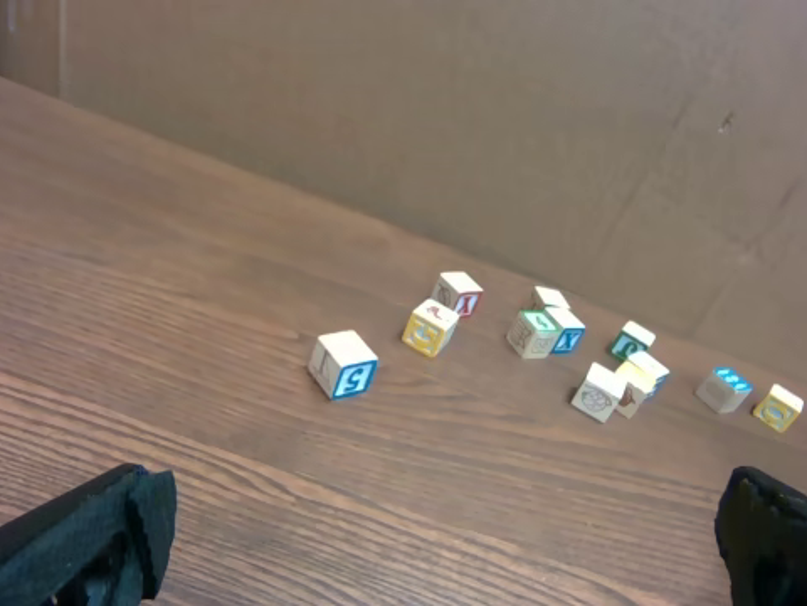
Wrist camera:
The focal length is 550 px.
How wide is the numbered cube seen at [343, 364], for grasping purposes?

3.9 cm.

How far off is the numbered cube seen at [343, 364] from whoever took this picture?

33.8 cm.

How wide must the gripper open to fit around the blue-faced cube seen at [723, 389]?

3.7 cm.

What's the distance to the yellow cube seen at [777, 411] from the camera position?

52.1 cm.

